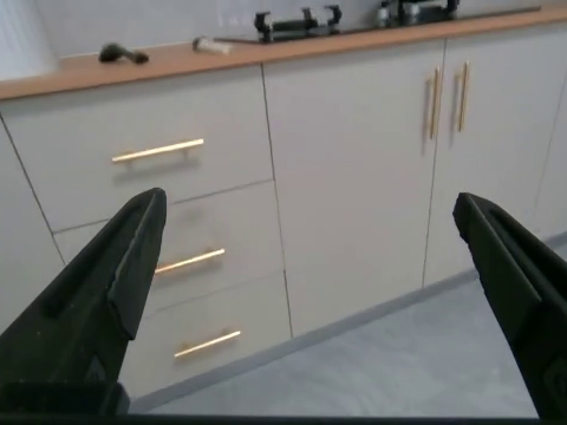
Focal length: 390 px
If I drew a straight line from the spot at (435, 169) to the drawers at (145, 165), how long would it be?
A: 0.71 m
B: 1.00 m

A: 0.71 m

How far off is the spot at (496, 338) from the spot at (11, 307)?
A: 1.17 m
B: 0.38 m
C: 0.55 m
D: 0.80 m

A: 1.17 m

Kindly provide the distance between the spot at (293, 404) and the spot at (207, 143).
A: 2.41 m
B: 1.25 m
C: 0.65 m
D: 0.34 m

C: 0.65 m

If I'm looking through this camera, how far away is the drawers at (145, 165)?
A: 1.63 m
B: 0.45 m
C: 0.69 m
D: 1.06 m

C: 0.69 m

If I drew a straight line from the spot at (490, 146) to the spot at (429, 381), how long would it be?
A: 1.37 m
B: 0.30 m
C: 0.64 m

C: 0.64 m

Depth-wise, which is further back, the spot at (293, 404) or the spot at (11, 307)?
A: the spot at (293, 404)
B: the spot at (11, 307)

A: the spot at (293, 404)

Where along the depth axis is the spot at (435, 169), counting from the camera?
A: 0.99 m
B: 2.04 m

A: 0.99 m

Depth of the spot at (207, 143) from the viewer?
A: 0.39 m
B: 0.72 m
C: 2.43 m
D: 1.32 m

B: 0.72 m

